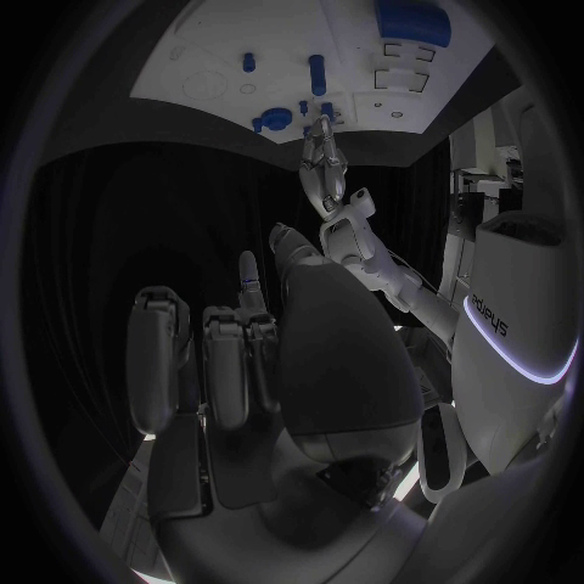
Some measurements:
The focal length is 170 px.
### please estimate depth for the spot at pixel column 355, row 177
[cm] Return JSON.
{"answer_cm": 101.5}

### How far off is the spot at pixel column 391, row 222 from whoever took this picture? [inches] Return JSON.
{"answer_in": 46.1}

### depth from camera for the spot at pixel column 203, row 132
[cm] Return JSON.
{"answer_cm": 26.4}

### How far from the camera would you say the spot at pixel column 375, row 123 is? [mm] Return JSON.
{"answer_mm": 254}

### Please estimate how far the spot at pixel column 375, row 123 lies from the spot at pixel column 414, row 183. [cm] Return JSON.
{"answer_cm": 126.4}

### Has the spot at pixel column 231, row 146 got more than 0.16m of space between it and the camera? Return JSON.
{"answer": true}

